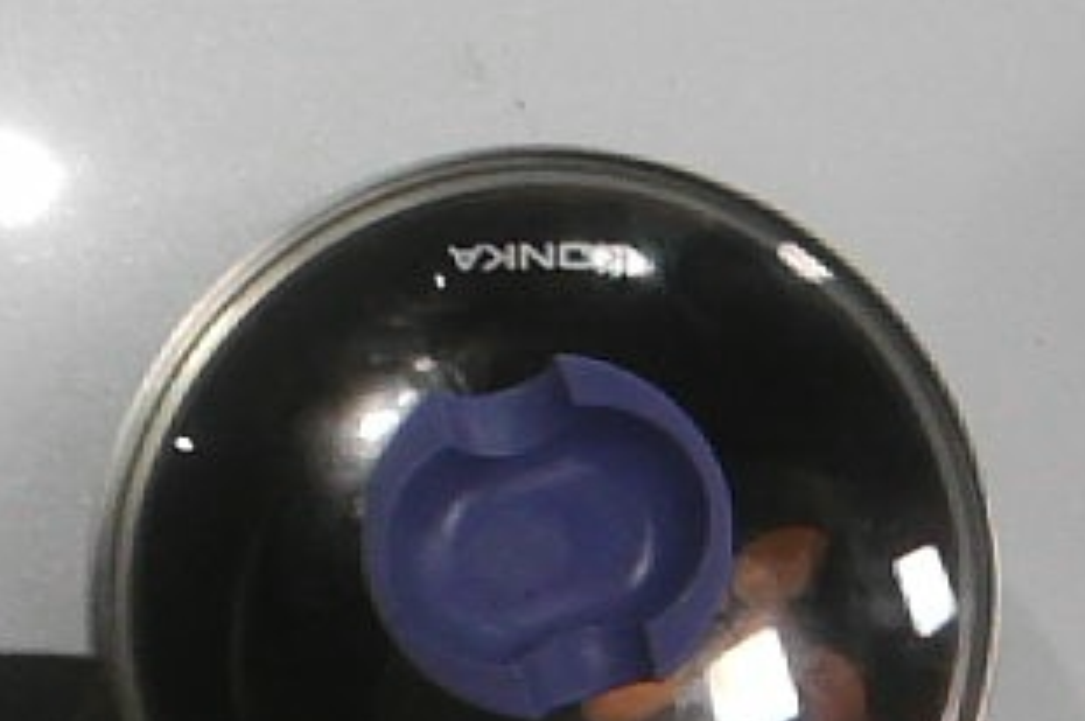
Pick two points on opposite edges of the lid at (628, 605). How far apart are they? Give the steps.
Actual size ≈ 16.7 cm
Endpoints: (99, 605), (992, 605)
Size in pixels = 992 - 99 = 893 px
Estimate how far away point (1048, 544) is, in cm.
41.5
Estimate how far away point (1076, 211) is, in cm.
43.9
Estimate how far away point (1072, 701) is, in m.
0.407
